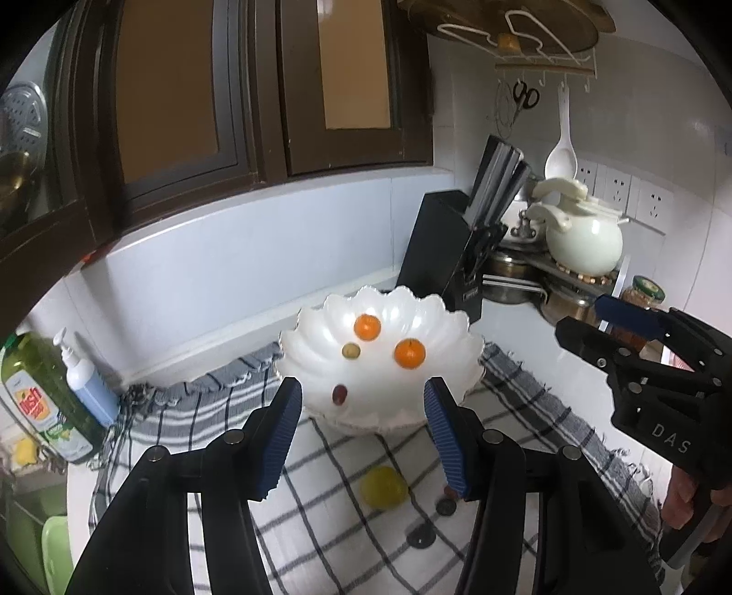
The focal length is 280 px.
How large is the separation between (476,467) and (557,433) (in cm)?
34.2

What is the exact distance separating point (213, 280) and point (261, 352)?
0.15m

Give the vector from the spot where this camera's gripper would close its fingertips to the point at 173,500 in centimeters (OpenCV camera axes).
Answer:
(-5.2, 1.7, -7.9)

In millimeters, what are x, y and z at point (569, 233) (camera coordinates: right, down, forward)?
(336, -127, 354)

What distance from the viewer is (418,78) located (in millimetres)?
465

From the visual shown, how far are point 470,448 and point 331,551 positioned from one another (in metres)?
0.25

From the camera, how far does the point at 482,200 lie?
33.2 centimetres

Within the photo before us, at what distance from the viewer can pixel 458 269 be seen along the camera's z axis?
42.2 centimetres

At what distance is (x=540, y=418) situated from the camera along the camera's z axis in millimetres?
314

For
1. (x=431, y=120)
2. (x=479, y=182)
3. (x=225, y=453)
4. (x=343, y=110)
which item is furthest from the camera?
(x=431, y=120)

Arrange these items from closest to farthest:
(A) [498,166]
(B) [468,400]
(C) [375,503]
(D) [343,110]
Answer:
1. (C) [375,503]
2. (A) [498,166]
3. (B) [468,400]
4. (D) [343,110]

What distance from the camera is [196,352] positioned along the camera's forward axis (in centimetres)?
40.9

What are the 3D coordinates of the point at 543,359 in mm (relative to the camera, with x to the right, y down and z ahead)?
(312, 82, 409)

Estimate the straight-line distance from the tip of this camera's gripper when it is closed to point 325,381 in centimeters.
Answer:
28.0

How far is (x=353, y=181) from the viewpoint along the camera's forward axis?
0.46 metres

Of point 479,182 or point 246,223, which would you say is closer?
point 479,182

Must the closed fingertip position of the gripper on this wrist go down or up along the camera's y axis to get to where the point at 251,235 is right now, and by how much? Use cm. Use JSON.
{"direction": "up", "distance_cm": 15.1}

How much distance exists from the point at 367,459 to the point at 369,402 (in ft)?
0.28

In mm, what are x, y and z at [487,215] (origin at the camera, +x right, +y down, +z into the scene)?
(183, -140, 369)

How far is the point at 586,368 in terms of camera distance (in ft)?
1.23

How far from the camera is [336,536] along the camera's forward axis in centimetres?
22.1

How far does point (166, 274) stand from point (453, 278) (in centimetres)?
44.4

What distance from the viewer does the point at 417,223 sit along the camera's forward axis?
0.45m

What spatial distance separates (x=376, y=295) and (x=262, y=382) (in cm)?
24.2

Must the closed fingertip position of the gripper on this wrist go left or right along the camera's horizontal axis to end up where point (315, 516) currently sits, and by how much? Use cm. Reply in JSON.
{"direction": "left", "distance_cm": 5.0}

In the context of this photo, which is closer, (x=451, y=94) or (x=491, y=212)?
(x=491, y=212)
